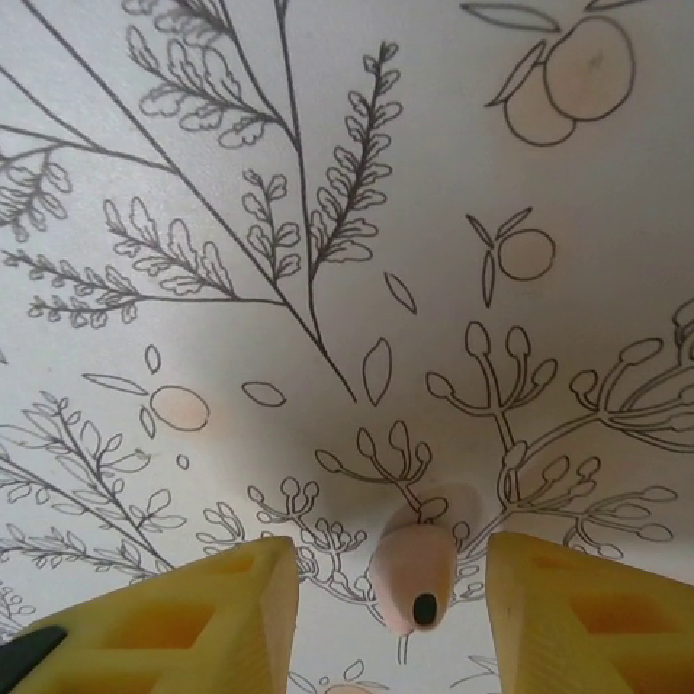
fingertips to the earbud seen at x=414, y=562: 0.005 m
